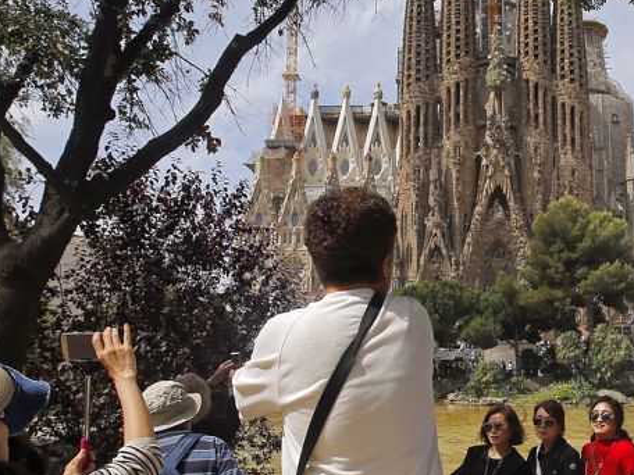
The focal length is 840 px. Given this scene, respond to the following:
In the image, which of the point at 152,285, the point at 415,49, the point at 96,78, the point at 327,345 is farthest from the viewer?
the point at 415,49

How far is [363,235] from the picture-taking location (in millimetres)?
2045

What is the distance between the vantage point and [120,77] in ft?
16.9

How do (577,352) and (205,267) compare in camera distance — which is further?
(577,352)

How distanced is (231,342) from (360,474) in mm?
5675

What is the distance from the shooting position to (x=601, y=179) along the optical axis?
178 ft

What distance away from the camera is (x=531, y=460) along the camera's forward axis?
14.0 ft

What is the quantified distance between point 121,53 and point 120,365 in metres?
3.56

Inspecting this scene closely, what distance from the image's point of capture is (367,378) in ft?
6.39

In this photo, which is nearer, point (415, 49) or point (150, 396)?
point (150, 396)

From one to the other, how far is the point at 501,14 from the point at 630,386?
1277 inches

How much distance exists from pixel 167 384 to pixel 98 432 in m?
3.85

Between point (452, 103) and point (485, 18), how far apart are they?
11.6m

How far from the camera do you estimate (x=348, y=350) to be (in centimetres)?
195

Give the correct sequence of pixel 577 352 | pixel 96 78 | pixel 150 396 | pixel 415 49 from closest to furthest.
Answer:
pixel 150 396
pixel 96 78
pixel 577 352
pixel 415 49

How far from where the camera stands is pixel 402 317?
6.59 ft

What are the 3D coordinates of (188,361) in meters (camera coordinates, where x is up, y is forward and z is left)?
(-0.99, 6.80, 1.02)

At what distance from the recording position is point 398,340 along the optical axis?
6.51 feet

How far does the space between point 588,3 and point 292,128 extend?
232 feet

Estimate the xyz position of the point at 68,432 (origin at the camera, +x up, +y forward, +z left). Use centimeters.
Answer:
(-154, 686, 196)

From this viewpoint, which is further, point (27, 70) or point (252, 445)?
point (252, 445)

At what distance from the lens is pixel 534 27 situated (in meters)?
47.7

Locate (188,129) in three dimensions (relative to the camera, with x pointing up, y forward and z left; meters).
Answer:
(0.65, 5.05, 0.77)
